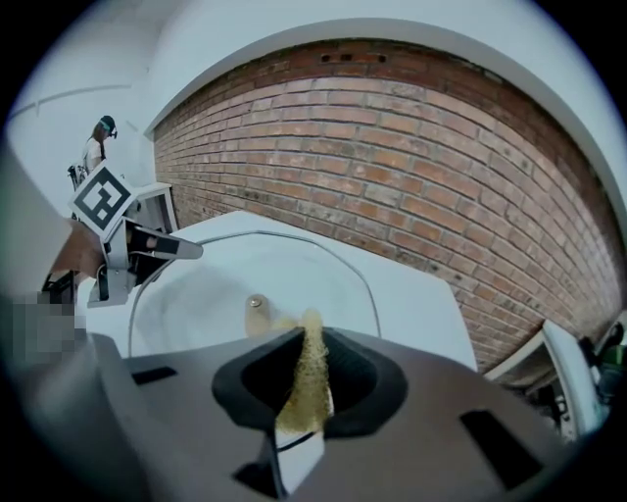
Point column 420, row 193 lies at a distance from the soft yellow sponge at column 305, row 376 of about 51.8 cm.
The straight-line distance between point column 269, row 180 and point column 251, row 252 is 39.6 cm.
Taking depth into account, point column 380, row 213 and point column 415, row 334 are 37.5 cm apart.
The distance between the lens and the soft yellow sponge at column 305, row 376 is 8.4 cm.
